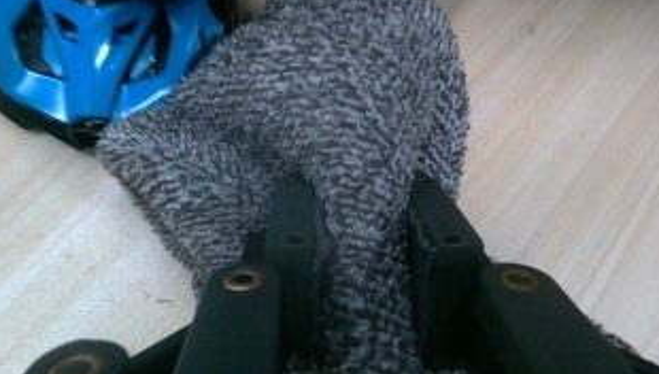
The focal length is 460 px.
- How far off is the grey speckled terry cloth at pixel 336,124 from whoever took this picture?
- 8.7 centimeters
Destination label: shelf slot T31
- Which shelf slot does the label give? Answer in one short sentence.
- The label gives slot T31.
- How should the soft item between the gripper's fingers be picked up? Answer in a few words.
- Pinch a fold and lift gently.
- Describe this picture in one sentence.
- A dark two-fingered gripper is at a fuzzy grey speckled cloth on a pale wood-look surface, with a shiny blue and black object in the top left corner.
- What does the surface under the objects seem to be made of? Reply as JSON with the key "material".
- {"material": "wood or wood-look laminate"}
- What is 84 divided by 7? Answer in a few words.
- It is 12.
